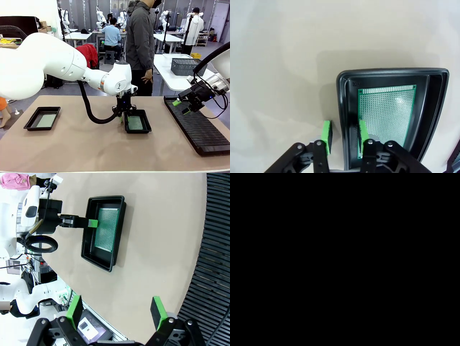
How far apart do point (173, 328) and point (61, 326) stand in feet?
0.273

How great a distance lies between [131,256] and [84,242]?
165mm

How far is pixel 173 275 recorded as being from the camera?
24.0 cm

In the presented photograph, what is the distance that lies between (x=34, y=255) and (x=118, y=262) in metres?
1.757

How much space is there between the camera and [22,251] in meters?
1.525

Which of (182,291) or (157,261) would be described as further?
(157,261)

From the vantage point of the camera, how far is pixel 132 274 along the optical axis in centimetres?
31.2

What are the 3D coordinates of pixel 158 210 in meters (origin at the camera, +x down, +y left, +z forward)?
(-0.110, -0.092, 0.245)

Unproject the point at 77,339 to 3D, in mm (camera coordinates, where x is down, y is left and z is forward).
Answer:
(50, 24, 71)

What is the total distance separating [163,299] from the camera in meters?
0.259

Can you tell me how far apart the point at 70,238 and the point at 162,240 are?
38.8 centimetres

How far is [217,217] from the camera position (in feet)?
0.492

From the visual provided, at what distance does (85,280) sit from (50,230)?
0.232m

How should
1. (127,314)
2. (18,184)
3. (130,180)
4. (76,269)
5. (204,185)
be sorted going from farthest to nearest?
(18,184)
(76,269)
(127,314)
(130,180)
(204,185)

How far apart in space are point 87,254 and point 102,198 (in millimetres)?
180

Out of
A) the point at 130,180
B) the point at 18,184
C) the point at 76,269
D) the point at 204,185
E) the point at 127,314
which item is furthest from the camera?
the point at 18,184

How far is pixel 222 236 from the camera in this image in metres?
0.148

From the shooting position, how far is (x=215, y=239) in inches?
6.22

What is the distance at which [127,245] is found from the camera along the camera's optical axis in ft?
1.025

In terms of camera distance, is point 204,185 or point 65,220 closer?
point 204,185

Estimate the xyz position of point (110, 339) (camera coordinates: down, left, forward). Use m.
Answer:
(0.409, 0.025, 0.606)

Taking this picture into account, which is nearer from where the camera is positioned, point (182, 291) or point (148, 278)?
point (182, 291)

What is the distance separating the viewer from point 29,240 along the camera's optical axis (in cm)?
26.5
